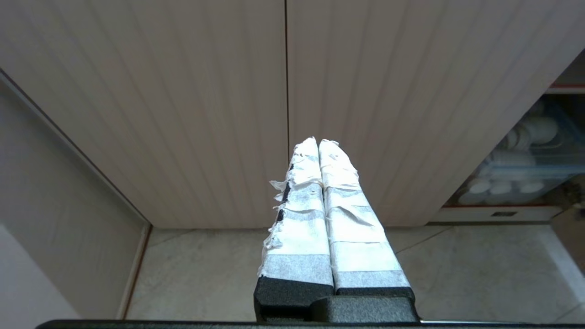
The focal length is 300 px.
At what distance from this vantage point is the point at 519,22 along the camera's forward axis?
0.37m

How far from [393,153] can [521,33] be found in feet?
0.91

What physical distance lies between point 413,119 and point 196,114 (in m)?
0.37

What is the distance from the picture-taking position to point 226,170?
2.114 ft

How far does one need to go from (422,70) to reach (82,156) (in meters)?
0.66

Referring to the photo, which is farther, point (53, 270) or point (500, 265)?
point (500, 265)

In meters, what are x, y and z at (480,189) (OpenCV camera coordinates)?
(0.521, 0.058, 0.826)

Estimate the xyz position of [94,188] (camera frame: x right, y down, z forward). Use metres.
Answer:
(-0.466, 0.044, 0.692)

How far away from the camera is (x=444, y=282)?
2.810ft

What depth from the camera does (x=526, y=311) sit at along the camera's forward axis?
0.83 meters

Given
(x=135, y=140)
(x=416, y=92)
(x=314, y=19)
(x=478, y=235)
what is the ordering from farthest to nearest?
1. (x=478, y=235)
2. (x=135, y=140)
3. (x=416, y=92)
4. (x=314, y=19)

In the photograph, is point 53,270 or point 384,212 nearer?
point 53,270

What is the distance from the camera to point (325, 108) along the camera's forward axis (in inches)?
19.36

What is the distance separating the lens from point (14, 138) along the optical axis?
0.49 meters

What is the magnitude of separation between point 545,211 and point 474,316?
386mm

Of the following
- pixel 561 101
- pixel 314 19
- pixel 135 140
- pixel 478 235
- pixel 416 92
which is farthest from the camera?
pixel 478 235

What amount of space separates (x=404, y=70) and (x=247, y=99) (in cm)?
24.0

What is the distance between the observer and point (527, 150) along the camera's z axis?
0.78 metres

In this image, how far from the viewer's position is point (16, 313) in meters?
0.51

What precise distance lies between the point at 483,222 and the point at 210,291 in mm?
875

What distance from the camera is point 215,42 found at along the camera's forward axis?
0.39m

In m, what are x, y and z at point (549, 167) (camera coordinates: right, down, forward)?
(0.644, -0.004, 0.743)

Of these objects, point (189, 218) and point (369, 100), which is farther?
point (189, 218)
